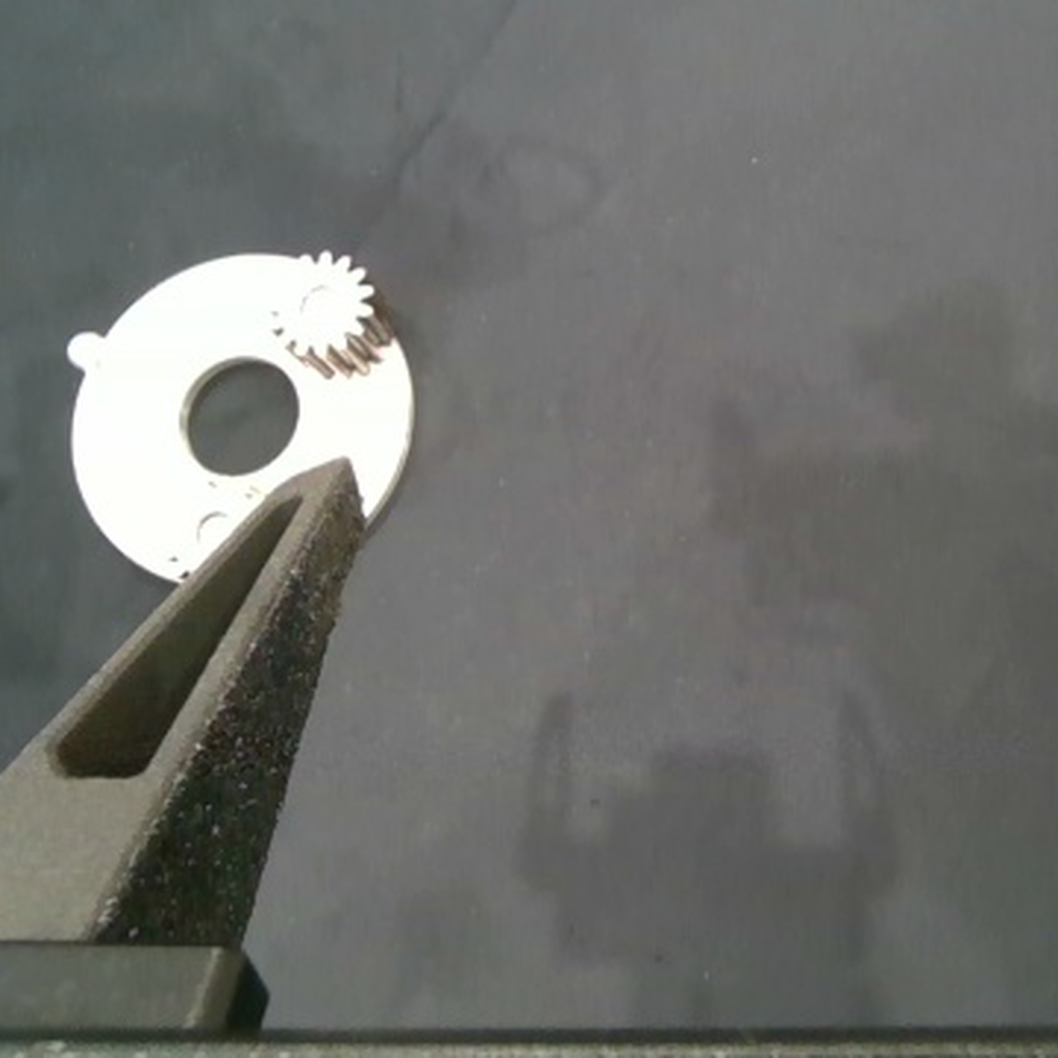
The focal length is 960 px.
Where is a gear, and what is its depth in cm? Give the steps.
Position in the image: (330, 327)
Endpoints: (308, 362), (363, 272)
Apparent span = sqrt((363 - 308)**2 + (362 - 272)**2) = 105 px
Physical span ~ 4.3 cm
Depth = focal length * physical span / apparent span = 960 * 4.3 / 105 = 39.3 cm
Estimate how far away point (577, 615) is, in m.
0.361
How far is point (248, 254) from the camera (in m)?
0.402
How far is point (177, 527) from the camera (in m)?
0.372
